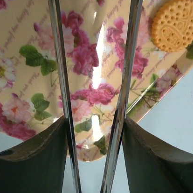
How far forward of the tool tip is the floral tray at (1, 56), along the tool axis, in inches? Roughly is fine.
Roughly 2 in.
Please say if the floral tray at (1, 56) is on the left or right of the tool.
The answer is left.
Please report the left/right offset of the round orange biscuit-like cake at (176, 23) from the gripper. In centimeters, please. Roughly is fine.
7 cm right or so.
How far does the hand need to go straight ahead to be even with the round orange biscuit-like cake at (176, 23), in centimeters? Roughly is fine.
Around 7 cm to go.
